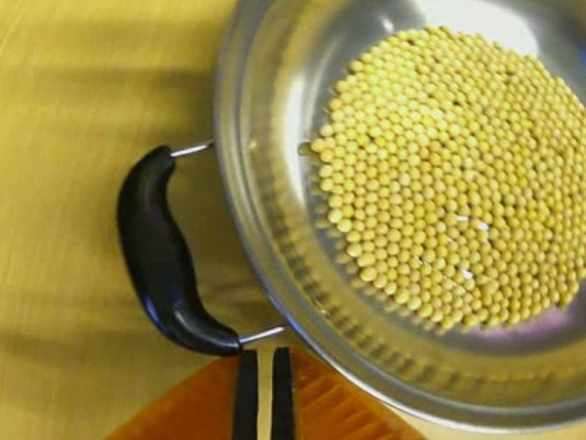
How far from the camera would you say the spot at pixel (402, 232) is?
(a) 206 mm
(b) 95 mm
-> (a)
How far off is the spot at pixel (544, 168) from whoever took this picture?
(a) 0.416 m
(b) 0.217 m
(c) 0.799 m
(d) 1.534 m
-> (b)
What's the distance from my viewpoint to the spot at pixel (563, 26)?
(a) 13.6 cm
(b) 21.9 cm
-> (b)
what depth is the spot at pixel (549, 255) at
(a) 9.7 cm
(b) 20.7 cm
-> (b)
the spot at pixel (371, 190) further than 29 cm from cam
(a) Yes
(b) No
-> (b)
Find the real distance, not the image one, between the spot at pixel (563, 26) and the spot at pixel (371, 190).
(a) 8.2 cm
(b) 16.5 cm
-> (b)
